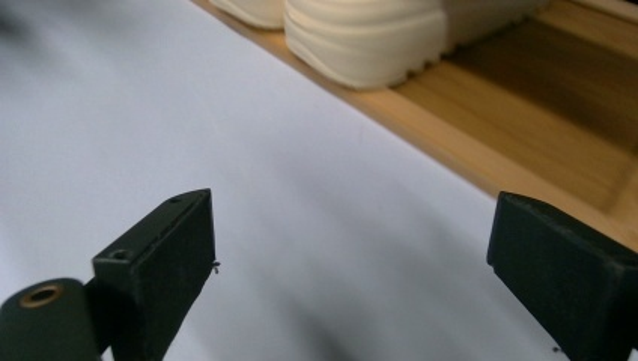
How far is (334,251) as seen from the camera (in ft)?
0.510

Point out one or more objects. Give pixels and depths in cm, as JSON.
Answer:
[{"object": "shelf", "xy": [519, 142], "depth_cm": 18.3}, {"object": "cream shoe", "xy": [369, 41], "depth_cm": 18.2}]

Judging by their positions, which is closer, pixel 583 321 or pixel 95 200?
pixel 583 321

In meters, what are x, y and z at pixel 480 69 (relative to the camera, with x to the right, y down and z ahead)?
(0.108, -0.074, 0.216)

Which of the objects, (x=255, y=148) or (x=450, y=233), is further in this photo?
(x=255, y=148)

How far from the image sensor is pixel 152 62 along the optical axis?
9.18 inches

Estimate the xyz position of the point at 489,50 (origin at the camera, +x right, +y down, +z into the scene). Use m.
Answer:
(0.120, -0.091, 0.226)

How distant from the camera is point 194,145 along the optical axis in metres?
0.192

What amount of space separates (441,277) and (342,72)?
0.416ft

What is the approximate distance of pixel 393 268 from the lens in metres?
0.150

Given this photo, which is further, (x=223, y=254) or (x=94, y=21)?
(x=94, y=21)

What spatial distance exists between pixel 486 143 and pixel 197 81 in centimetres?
18.6

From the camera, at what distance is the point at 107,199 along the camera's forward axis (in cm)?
17.4

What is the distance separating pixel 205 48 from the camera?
0.240 m

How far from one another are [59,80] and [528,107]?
31.1 centimetres

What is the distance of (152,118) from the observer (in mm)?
205

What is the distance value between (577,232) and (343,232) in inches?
3.98

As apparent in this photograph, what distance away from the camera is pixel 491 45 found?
0.750ft
